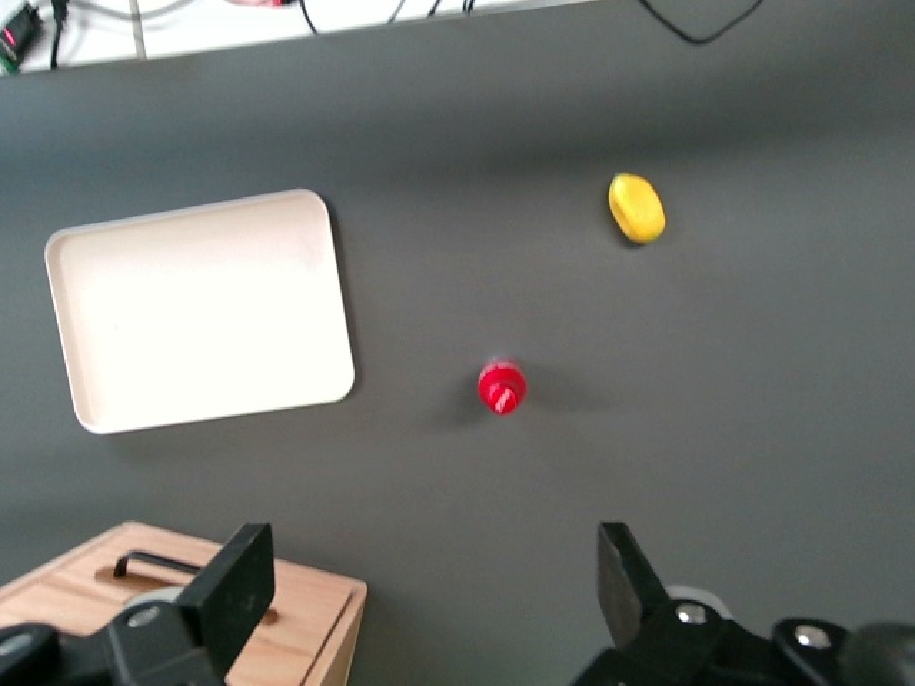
The pale tray at 202,313 has a width of 36.8 centimetres.
From where the picture was taken, the pale tray at 202,313 is about 69.8 centimetres away.
